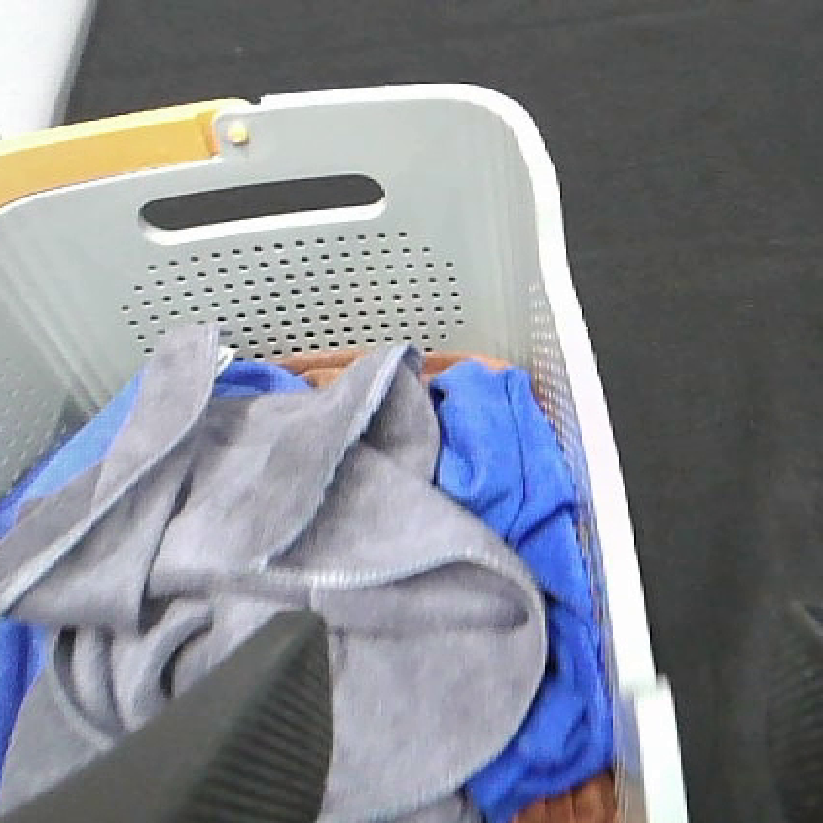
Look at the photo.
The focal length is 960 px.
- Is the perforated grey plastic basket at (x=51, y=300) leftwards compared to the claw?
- Yes.
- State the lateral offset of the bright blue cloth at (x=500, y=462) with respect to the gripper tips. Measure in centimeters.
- Left by 1.6 centimeters.
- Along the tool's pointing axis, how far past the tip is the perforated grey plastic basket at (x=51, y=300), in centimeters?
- 35.6 centimeters.
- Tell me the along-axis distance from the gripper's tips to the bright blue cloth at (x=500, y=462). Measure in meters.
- 0.283 meters.
